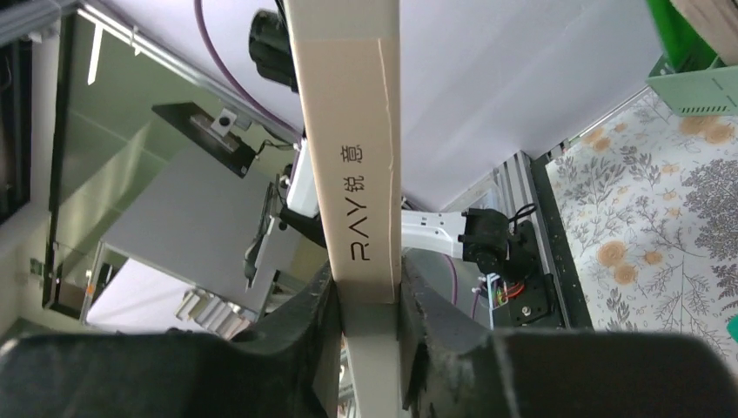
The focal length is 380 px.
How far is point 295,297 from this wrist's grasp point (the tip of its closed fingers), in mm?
56

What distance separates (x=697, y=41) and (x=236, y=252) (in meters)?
2.207

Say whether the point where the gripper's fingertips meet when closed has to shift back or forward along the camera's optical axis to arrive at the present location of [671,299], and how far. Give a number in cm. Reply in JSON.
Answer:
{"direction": "forward", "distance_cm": 29.1}

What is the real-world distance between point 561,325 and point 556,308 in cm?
2.7

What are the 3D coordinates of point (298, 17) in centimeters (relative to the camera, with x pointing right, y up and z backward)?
(-1.4, 3.7, -7.1)

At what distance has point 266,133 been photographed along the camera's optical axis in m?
0.990

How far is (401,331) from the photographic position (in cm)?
11.8

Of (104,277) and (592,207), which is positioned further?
(104,277)

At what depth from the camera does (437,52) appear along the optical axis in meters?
0.716

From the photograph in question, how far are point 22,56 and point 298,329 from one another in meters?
3.432

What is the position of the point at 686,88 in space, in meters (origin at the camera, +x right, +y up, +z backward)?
(0.414, 0.165, -0.491)

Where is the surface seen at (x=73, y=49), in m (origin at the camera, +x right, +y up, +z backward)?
(-2.015, 1.105, -2.507)

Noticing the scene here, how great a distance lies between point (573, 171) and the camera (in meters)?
0.677

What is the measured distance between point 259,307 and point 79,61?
2130 millimetres

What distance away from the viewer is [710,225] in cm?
44.6

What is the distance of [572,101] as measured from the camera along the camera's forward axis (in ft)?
2.461

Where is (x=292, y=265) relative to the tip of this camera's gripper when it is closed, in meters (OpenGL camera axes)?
(-0.548, -0.338, -2.446)

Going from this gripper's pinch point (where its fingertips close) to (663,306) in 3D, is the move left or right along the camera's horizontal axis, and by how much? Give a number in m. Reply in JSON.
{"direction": "right", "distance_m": 0.348}

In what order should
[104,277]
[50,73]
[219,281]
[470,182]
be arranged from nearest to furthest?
[470,182] < [219,281] < [104,277] < [50,73]

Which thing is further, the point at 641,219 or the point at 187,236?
the point at 187,236

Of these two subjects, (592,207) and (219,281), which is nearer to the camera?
(592,207)

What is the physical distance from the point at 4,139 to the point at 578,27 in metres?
3.788

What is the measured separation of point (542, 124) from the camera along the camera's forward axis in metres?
0.793

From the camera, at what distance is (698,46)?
1.564 ft

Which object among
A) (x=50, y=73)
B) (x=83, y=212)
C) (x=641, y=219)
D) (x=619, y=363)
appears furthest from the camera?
(x=83, y=212)

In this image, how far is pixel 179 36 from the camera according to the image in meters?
0.769

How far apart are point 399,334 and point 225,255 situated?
227.6 cm
